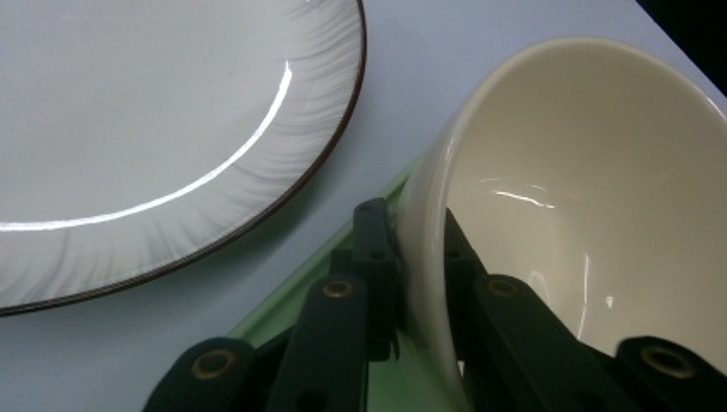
Operator: In terms of distance from the camera, by what margin does the surface at (x=156, y=69) exceed the surface at (x=40, y=309)? Use cm.
Robot: 5.0
Operator: Hey, which is nearer the camera, the surface at (x=278, y=42) or the surface at (x=156, y=289)?
Robot: surface at (x=156, y=289)
Operator: What depth would a depth sensor at the camera report for the plate @ (x=129, y=129)? Use cm.
Robot: 11.5
Operator: For this image, is the bowl wall @ (x=585, y=196) less than 6 cm away from the camera?
Robot: No.
Operator: In this picture, how far from the camera is the surface at (x=631, y=236)? Use cm.
Robot: 12.0
Operator: How far is the plate @ (x=129, y=129) away from the bowl wall @ (x=585, y=196)? Use cm.
Robot: 15.4
